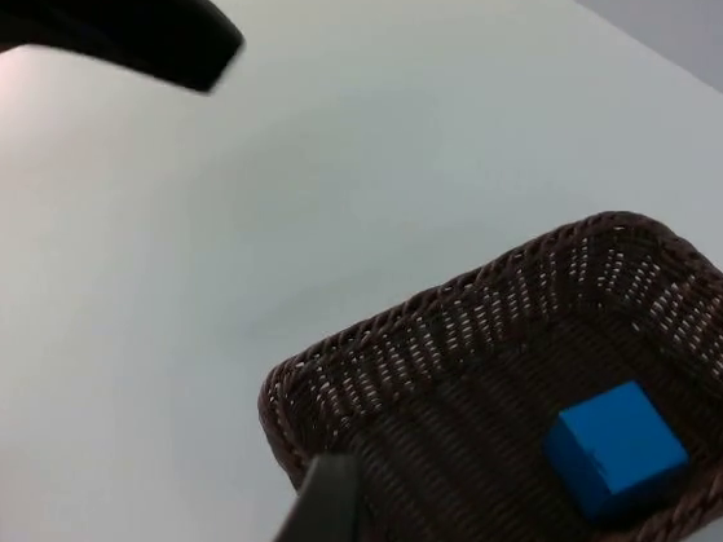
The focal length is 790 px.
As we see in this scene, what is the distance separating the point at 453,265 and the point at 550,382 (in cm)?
12.0

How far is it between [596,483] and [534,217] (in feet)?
0.822

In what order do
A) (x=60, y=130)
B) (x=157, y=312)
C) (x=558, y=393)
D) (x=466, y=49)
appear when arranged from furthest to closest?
(x=466, y=49), (x=60, y=130), (x=157, y=312), (x=558, y=393)

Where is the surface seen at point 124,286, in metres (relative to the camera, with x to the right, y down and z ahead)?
(-0.175, 0.012, 0.579)

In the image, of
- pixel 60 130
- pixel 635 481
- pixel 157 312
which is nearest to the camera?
pixel 635 481

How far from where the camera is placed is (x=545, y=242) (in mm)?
521

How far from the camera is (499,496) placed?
0.468 meters

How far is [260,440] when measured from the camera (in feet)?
1.639

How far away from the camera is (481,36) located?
777 millimetres

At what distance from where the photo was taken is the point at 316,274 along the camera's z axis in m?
0.588

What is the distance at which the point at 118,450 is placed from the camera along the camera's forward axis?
0.494m

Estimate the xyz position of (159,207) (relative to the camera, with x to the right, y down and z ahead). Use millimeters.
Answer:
(-162, -51, 630)

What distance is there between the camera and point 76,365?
0.535 m

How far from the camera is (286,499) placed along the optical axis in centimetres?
47.4

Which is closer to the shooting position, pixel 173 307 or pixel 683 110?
pixel 173 307

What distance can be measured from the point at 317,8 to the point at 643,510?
570 mm

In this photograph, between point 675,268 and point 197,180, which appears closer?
point 675,268

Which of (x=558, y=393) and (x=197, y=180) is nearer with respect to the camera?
(x=558, y=393)

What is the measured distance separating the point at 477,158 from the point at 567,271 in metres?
0.168

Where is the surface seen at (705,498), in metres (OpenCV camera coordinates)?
(0.175, 0.116, 0.407)

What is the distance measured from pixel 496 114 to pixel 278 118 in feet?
0.628

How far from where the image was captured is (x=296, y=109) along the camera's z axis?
70.9 centimetres

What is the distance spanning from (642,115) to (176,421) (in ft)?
1.554
